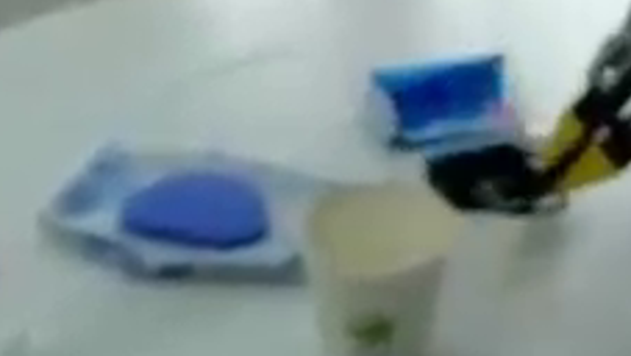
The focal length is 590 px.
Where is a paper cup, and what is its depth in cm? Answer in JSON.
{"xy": [376, 237], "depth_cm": 27.1}
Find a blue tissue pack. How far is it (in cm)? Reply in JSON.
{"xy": [432, 104], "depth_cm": 50.9}
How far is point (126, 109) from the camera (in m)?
0.60
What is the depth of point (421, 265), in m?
0.24
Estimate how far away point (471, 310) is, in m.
0.32
